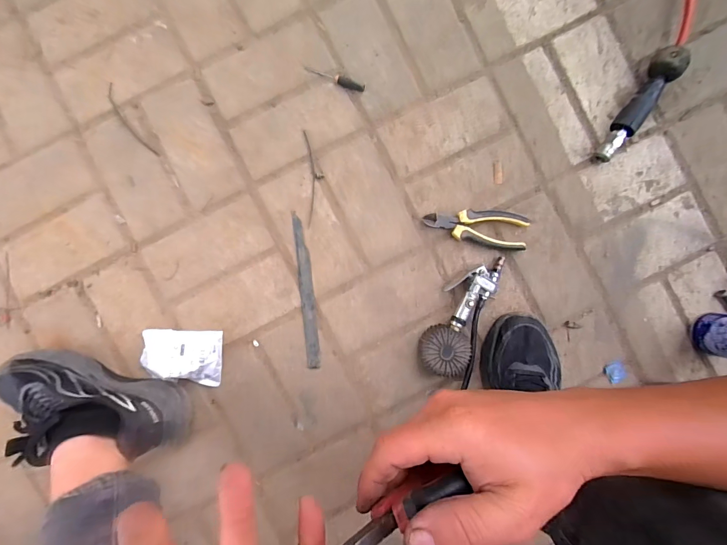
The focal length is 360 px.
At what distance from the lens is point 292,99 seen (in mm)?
535

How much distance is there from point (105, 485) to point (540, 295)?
0.598 meters

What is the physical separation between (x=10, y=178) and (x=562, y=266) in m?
0.844

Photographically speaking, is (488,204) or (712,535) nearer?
(712,535)

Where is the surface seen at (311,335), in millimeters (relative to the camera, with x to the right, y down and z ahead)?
(-78, 95, 539)

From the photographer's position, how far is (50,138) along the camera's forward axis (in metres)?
0.542

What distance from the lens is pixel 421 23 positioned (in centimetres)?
52.4

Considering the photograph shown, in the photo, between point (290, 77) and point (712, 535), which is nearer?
point (712, 535)

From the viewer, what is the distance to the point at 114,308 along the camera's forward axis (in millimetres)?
539

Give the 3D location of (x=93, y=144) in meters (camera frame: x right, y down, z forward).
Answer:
(-0.407, -0.193, 0.536)

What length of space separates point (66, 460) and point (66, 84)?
52.5cm

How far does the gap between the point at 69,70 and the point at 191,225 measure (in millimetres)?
299

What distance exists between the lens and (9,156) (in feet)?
1.781

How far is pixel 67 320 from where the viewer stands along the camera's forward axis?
0.543 m

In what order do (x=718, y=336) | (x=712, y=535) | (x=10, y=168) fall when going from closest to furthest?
1. (x=712, y=535)
2. (x=718, y=336)
3. (x=10, y=168)

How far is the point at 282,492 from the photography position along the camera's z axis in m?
0.539

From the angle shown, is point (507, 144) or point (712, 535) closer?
point (712, 535)

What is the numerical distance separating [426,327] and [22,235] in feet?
2.041

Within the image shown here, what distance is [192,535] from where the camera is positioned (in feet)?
1.792

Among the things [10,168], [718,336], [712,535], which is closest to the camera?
[712,535]

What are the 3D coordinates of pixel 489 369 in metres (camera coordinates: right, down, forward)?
(0.183, 0.140, 0.516)

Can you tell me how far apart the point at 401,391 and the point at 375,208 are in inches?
11.05

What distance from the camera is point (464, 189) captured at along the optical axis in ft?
1.764
